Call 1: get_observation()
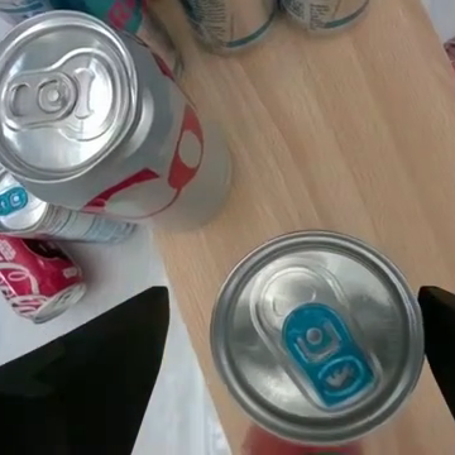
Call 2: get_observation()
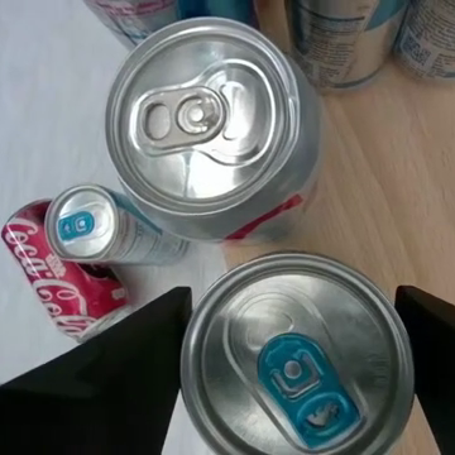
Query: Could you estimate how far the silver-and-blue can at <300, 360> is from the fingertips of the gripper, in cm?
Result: Looks like 2.2 centimeters.
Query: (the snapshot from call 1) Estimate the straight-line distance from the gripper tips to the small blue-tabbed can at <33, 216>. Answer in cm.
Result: Looks like 22.7 centimeters.
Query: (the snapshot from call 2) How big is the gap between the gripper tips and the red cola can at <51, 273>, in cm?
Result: Around 28.5 centimeters to the red cola can at <51, 273>.
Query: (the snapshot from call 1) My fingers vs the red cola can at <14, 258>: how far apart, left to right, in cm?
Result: 21.3 centimeters to the left to line up with the red cola can at <14, 258>.
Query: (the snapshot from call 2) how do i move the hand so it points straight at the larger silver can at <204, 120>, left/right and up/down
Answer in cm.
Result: Move 2.3 centimeters to the left and 4.6 centimeters up to align with the larger silver can at <204, 120>.
